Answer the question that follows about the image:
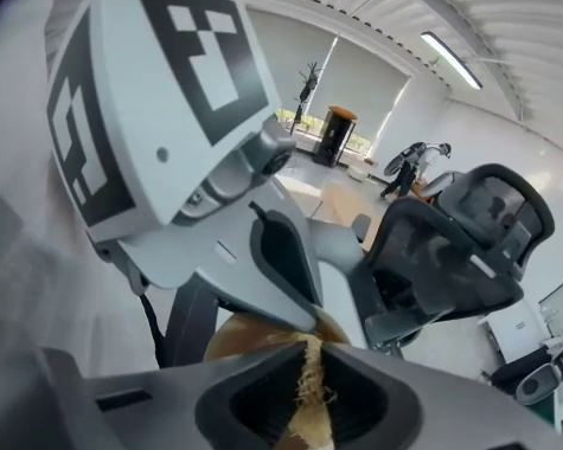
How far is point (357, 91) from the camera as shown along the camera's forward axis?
9.766 feet

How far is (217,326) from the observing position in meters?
0.282

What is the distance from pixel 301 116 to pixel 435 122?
2.997 m

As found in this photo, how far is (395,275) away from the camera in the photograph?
20.02 inches

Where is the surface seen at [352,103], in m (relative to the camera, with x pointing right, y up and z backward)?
(1.295, 2.487, -3.126)

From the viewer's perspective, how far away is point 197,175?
0.060 meters

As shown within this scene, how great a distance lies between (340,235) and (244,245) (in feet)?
1.723

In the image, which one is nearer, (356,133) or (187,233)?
(187,233)

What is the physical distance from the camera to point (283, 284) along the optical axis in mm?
120

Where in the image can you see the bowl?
(244, 338)

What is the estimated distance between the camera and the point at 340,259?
494 mm

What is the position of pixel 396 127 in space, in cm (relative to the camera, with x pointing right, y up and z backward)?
(235.4, 223.2, -321.0)

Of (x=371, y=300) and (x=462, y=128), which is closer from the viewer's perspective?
(x=371, y=300)

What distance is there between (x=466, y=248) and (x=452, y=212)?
91mm

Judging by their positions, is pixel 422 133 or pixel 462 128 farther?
pixel 422 133

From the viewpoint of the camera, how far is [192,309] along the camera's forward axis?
0.966ft

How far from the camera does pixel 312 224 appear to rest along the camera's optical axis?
1.938 ft

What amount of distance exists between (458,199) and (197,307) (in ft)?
1.962
